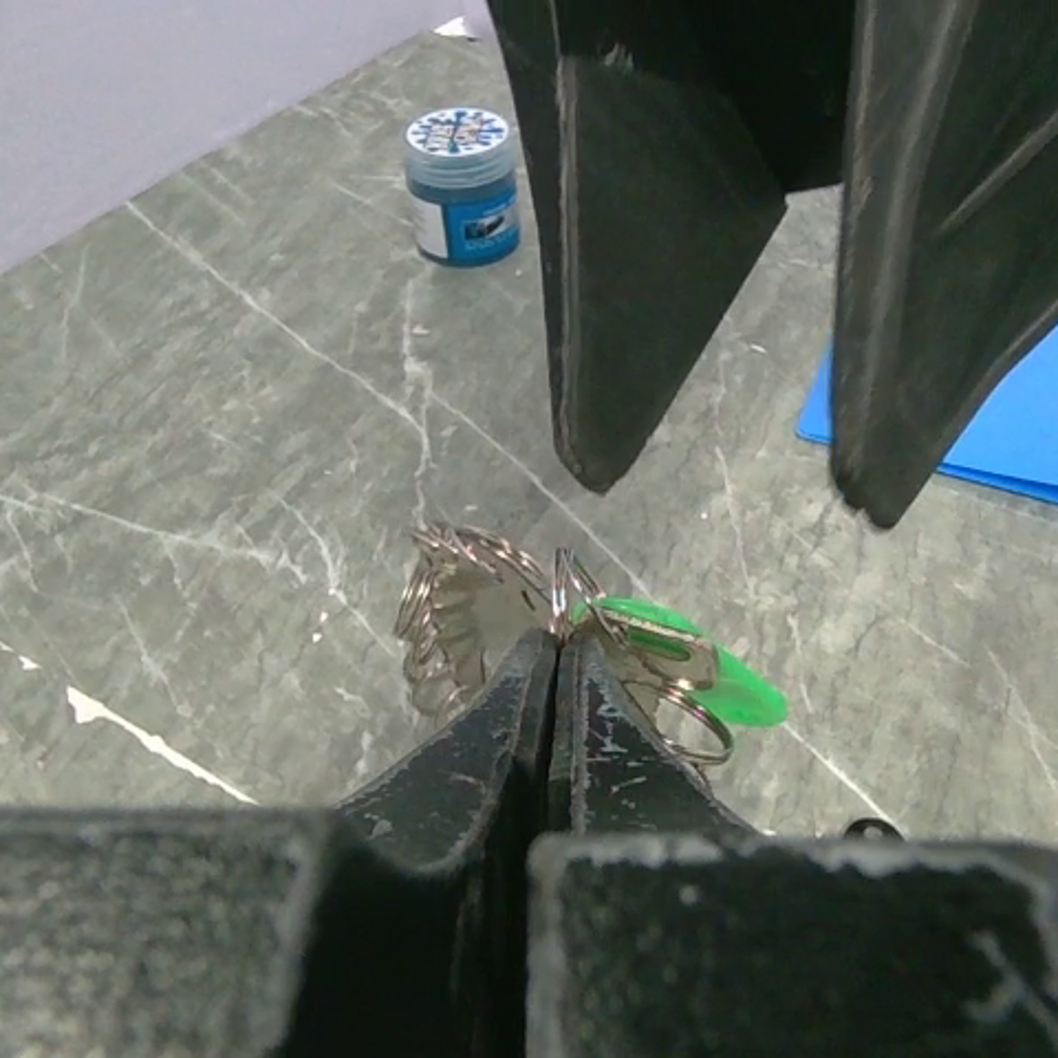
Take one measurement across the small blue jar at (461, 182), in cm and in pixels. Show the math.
Physical size ≈ 8.8 cm
Edge pixels: (457, 109), (466, 265)
Size in pixels = √((466 - 457)² + (265 - 109)²) = 156 px
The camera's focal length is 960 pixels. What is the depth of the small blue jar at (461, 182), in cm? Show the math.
Distance from the camera = focal length × physical size / size in pixels = 960 × 8.8 / 156 = 54.2 cm
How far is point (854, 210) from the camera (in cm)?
11.0
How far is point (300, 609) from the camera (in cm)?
40.8
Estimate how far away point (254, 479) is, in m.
0.458
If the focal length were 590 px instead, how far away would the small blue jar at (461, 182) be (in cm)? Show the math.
Distance from the camera = focal length × physical size / size in pixels = 590 × 8.8 / 156 = 33.3 cm
